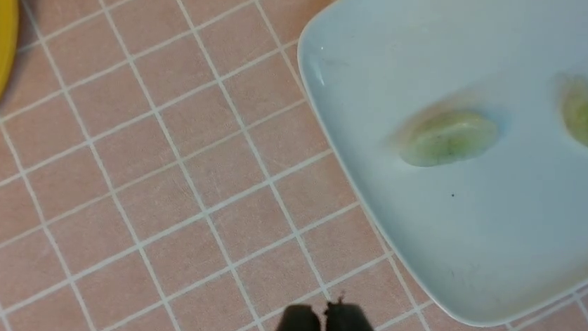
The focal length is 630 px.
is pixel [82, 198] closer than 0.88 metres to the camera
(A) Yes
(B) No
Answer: (A) Yes
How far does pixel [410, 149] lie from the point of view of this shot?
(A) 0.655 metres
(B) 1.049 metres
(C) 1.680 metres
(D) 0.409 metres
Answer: (D) 0.409 metres
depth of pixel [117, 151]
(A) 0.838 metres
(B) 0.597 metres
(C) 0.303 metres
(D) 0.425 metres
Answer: (D) 0.425 metres
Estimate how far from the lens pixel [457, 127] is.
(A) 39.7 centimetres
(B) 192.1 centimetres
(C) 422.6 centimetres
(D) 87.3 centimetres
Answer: (A) 39.7 centimetres
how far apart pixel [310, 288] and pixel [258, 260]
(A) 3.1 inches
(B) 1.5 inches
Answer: (B) 1.5 inches
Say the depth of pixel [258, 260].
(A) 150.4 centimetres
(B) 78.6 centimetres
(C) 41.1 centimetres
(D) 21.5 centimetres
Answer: (C) 41.1 centimetres
